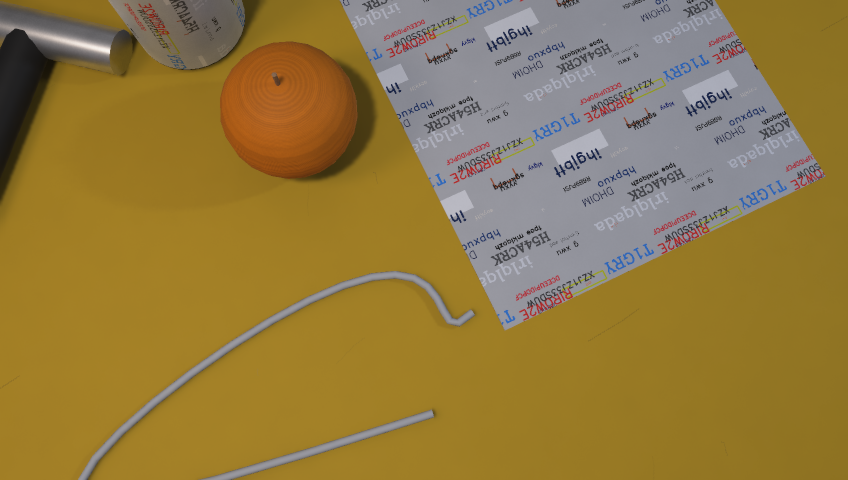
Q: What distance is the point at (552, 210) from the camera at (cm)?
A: ~43.8 centimeters
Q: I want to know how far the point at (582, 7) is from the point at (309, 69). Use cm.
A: ~18.5 centimeters
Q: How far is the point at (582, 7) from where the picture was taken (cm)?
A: ~46.9 centimeters
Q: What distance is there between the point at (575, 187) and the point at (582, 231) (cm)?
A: ~2.7 centimeters
